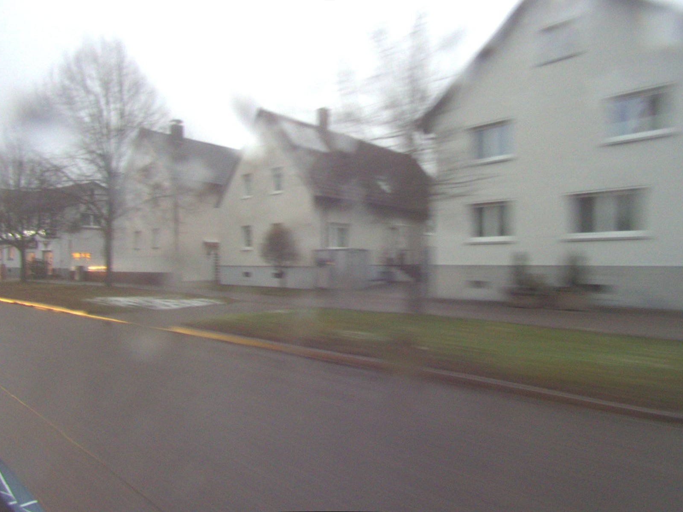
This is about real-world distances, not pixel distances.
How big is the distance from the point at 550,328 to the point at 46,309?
16126 millimetres

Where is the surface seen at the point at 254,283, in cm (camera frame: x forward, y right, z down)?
(2319, -478, 149)

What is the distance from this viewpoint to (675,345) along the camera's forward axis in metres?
6.48

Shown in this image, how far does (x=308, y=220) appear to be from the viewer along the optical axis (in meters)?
20.6

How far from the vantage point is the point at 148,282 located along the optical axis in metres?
26.3

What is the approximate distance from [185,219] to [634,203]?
2476cm

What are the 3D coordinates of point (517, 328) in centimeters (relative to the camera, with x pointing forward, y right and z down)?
(812, 332, 132)

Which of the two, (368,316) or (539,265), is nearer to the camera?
(368,316)

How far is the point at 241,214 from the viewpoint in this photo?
23815mm

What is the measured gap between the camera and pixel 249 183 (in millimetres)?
24042

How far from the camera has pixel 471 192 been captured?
15.1 m

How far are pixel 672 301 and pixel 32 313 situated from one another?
18357 millimetres

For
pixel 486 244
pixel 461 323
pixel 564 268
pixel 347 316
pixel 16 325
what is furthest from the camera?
pixel 486 244

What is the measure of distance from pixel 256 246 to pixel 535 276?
14364 millimetres

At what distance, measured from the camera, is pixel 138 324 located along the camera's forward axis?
1057 centimetres

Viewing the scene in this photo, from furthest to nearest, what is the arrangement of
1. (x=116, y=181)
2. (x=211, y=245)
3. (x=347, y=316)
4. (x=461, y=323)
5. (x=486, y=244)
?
1. (x=211, y=245)
2. (x=116, y=181)
3. (x=486, y=244)
4. (x=347, y=316)
5. (x=461, y=323)

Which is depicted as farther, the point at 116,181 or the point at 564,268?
the point at 116,181

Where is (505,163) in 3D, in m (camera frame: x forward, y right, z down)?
(14.25, 5.44, -3.00)

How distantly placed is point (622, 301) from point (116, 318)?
14.1m

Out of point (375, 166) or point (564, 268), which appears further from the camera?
point (564, 268)

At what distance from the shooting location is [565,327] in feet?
26.9

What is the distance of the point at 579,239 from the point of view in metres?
12.9

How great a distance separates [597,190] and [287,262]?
1361 cm
